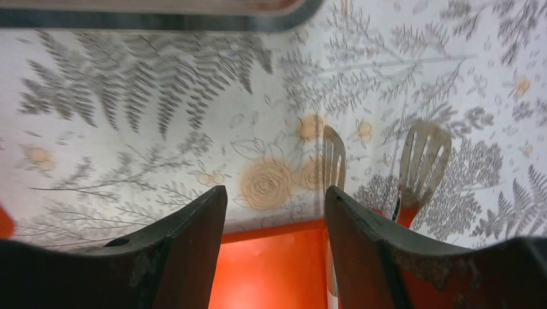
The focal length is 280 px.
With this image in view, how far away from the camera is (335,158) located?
22.3 centimetres

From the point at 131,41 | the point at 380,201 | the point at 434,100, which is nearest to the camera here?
the point at 131,41

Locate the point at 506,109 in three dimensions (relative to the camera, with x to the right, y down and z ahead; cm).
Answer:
(20.0, -4.2, 24.0)

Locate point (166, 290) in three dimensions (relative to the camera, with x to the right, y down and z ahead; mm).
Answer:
(-28, 34, 71)

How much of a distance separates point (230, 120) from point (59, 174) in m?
0.12

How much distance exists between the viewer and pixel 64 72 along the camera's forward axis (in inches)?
6.51

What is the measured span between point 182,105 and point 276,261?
15.3 cm

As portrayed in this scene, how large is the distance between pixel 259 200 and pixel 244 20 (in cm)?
13.0

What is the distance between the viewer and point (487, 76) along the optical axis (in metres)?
0.23

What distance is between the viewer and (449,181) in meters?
0.26

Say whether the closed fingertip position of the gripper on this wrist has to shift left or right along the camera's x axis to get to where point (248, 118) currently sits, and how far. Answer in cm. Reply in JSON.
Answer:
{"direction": "left", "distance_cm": 1.9}

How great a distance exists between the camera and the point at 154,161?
0.639ft

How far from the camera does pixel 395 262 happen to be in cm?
6.1

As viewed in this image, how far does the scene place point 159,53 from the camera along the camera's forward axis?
0.564ft

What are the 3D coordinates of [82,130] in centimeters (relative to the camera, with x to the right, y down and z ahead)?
(-12.5, -1.8, 17.8)

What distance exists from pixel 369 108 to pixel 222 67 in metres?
0.11

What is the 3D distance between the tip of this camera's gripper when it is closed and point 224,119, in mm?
73

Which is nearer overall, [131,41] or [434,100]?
[131,41]

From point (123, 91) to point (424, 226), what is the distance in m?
0.28

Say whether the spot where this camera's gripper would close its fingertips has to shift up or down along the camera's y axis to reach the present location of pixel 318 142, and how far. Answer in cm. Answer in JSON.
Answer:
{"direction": "up", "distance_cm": 3.0}

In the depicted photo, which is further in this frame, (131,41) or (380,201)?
(380,201)

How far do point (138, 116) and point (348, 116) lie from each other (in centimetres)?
14.9

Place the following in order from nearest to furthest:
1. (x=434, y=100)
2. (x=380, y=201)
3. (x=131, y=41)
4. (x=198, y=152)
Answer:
(x=131, y=41)
(x=198, y=152)
(x=434, y=100)
(x=380, y=201)

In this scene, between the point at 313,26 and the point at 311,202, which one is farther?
the point at 311,202

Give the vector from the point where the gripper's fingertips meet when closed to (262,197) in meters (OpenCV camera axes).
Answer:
(-0.010, 0.014, 0.073)

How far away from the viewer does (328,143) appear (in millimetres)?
217

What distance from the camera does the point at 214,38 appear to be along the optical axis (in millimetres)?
175
